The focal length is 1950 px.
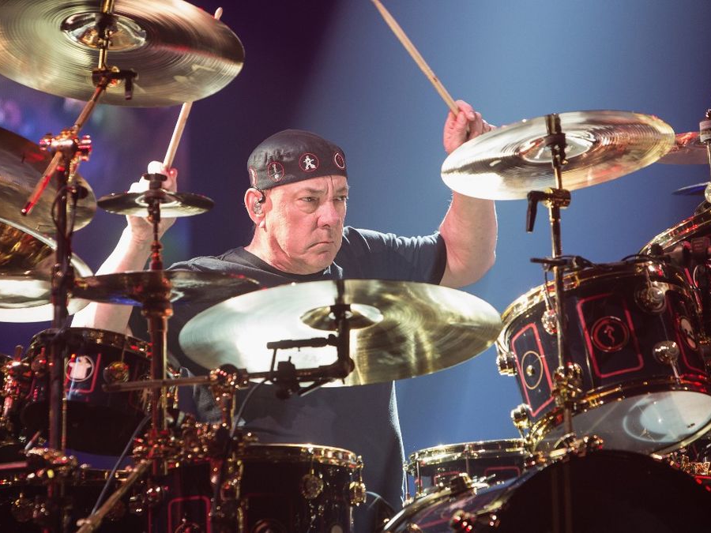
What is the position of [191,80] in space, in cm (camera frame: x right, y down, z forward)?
(-51, -58, 609)

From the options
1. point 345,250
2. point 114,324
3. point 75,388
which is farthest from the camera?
point 345,250

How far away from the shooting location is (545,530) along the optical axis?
15.1 feet

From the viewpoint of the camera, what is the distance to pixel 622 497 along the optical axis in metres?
4.87

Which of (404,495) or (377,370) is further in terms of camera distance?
(404,495)

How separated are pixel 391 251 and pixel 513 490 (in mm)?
4229

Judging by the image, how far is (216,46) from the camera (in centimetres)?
592

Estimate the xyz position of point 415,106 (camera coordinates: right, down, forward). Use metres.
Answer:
(0.30, -0.80, 9.78)

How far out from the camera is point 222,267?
8.12 m

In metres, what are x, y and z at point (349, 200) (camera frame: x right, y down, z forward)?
(-0.03, -0.33, 9.76)

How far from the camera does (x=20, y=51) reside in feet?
19.1

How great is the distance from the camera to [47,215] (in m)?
5.97

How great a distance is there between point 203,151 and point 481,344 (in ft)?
13.3

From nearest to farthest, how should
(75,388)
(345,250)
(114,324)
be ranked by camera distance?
(75,388) → (114,324) → (345,250)

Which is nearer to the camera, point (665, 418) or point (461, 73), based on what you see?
point (665, 418)

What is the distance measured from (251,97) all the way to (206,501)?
4.50 m

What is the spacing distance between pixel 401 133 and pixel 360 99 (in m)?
0.27

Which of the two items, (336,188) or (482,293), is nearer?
(336,188)

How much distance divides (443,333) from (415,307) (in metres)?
0.32

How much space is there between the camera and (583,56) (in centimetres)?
965

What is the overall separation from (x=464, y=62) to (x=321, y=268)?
203cm

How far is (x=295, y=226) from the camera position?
801 cm

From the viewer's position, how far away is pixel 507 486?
454cm
